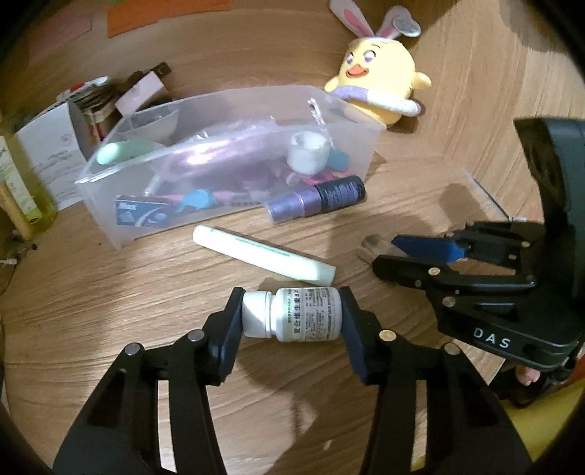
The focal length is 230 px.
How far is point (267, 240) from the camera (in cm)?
17.5
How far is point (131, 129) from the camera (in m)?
0.202
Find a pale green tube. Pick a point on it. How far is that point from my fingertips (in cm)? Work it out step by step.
Where the fingertips would meet: at (291, 295), depth ≈ 13.1 cm
Pale green tube: at (264, 253), depth ≈ 14.8 cm
Ahead = object depth − fingertip depth = 14.8 − 13.1 = 1.7 cm
Right of the fingertips ≈ -1.8 cm
Down from the fingertips ≈ -2.4 cm
Straight-line distance = √(ahead² + right² + down²) = √(1.7² + (-1.8)² + (-2.4)²) = 3.4 cm
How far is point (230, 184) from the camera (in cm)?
16.8
